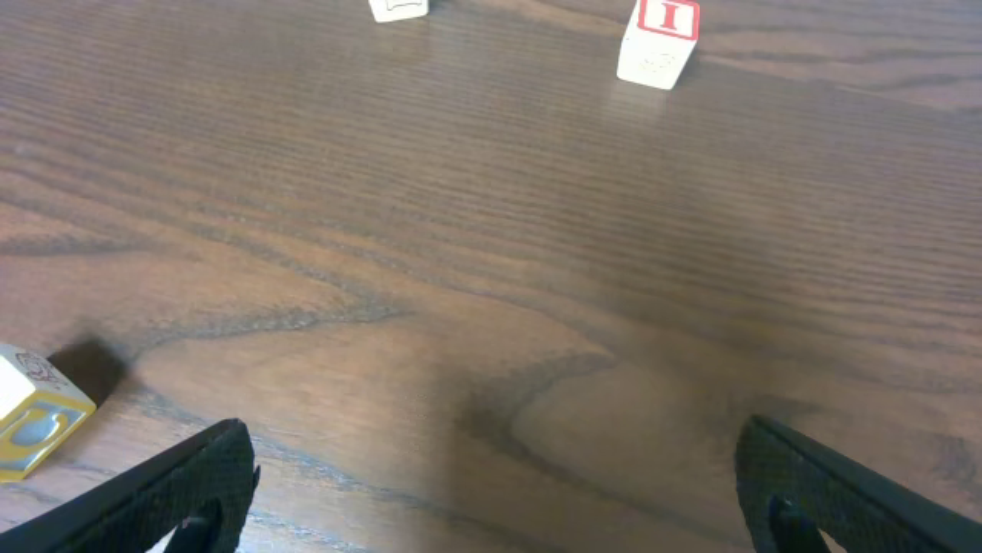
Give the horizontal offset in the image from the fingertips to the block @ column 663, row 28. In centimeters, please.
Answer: right by 8.2 centimeters
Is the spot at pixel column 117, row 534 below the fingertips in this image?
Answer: yep
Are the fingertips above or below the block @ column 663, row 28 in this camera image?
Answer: below
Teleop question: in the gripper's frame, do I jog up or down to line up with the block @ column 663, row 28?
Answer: up
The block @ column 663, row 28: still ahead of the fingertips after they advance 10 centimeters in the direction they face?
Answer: yep
